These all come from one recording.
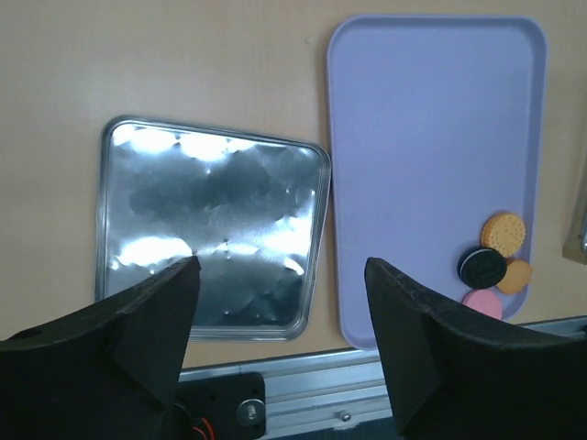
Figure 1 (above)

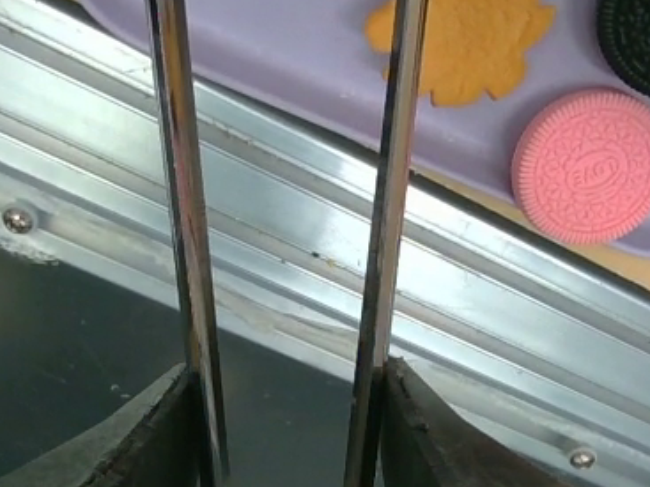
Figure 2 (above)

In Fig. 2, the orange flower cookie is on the right.
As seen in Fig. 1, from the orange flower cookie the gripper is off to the left.
